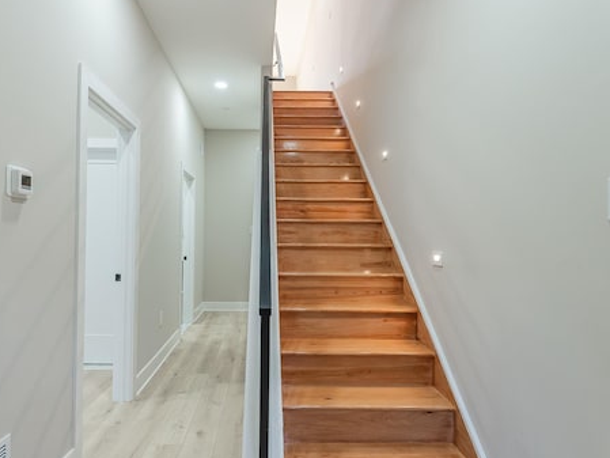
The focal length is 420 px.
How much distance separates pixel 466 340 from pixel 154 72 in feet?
10.5

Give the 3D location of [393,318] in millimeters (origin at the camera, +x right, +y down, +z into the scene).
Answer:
(532, 553, 2678)

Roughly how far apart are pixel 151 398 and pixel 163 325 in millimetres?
1027

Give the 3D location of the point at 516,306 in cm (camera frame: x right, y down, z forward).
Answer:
(80, 29, 170)

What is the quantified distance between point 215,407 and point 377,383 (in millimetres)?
1245

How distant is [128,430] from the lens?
100 inches

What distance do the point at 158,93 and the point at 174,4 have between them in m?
0.84

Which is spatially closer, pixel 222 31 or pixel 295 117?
pixel 222 31

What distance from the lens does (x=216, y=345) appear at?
15.1ft

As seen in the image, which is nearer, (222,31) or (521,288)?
(521,288)

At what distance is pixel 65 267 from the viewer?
196 cm

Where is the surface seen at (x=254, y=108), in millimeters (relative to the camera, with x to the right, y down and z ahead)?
(-692, -1622, 5666)

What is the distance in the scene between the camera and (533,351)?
160 centimetres

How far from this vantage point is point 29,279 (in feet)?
5.33

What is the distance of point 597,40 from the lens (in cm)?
133

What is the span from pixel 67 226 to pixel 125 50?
150cm

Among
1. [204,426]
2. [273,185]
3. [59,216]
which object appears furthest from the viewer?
[273,185]

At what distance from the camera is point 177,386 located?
333 cm

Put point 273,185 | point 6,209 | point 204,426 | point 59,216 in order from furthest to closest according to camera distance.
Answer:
point 273,185 → point 204,426 → point 59,216 → point 6,209

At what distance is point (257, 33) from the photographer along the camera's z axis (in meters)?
3.72

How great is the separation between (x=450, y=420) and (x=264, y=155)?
163 centimetres

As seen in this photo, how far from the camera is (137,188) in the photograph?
3.08 metres
